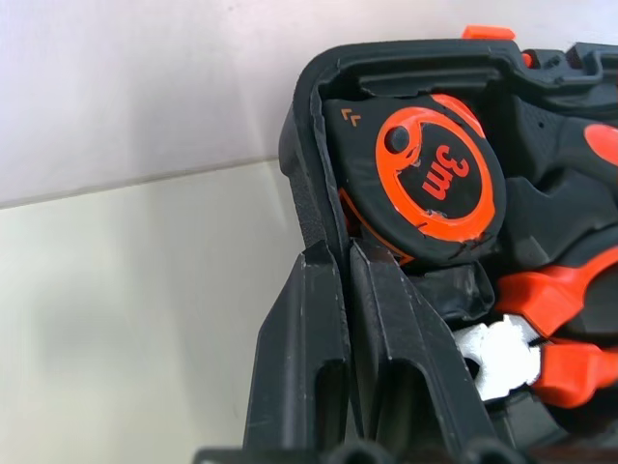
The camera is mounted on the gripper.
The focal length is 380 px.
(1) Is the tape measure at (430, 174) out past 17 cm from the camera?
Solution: no
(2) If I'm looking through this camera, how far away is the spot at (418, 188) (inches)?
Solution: 4.1 in or so.
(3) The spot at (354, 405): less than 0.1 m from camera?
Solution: yes
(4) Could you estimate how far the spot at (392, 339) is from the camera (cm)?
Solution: Around 6.2 cm.
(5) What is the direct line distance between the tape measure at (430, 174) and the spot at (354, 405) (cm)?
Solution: Roughly 6.5 cm in a straight line.
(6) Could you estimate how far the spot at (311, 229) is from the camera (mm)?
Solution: I'd say 103 mm.
